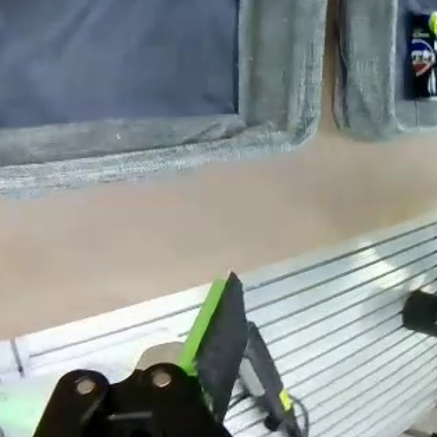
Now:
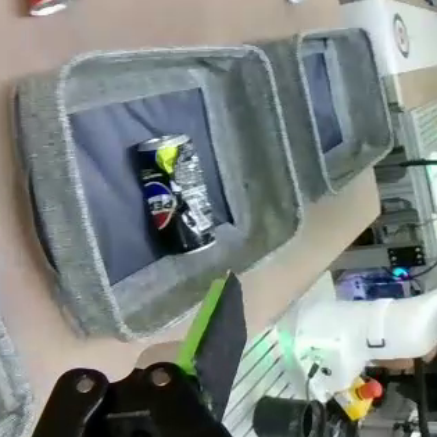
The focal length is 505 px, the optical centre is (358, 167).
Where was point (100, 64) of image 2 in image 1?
out of view
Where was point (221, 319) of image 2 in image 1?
on the gripper
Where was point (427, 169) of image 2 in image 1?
out of view
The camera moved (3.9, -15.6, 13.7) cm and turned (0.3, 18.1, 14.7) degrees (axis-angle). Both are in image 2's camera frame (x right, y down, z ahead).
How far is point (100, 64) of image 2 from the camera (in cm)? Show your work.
Same point in image 1: out of view, so can't triangulate
Depth ≈ 36.3 cm
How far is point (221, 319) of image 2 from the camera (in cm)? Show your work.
Same point in image 1: it moves with the camera, so can't triangulate
Depth ≈ 12.3 cm
